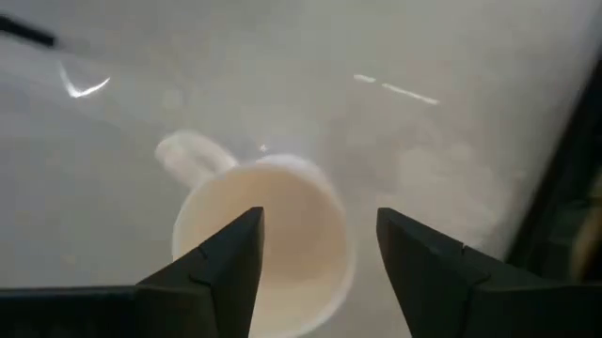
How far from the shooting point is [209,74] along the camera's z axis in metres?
0.22

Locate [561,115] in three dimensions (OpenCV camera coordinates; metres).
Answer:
(0.183, -0.039, 0.212)

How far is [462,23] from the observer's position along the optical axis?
0.684ft

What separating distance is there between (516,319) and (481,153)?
20.0 centimetres

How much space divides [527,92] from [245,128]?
20.2cm

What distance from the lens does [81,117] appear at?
0.23m

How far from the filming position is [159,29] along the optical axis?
0.22 metres

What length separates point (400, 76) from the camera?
0.711 ft

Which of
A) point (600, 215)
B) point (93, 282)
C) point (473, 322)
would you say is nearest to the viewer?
point (473, 322)

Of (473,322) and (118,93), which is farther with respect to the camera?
(118,93)

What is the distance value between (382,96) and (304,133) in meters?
0.06

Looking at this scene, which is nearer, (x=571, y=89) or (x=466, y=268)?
(x=466, y=268)

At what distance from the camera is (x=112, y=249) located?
0.819 feet

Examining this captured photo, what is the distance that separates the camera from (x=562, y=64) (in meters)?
0.21

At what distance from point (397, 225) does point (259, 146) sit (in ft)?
0.51

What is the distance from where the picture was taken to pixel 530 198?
8.75 inches

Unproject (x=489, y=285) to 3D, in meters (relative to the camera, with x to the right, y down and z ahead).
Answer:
(0.035, 0.021, 0.056)
